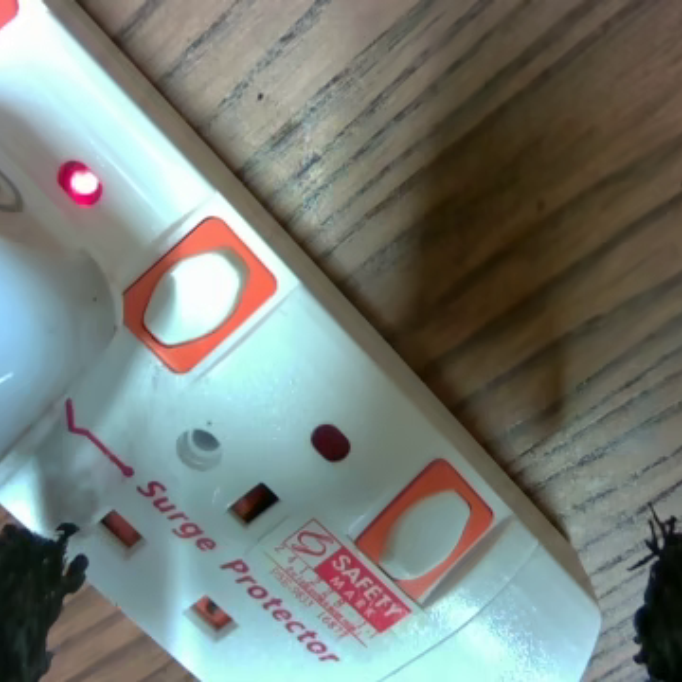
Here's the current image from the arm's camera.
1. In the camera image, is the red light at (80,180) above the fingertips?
Yes.
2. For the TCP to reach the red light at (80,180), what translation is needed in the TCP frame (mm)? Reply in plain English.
That's 41 millimetres left, 55 millimetres up and 19 millimetres forward.
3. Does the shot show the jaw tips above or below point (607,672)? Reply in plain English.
In the shot, the jaw tips are above point (607,672).
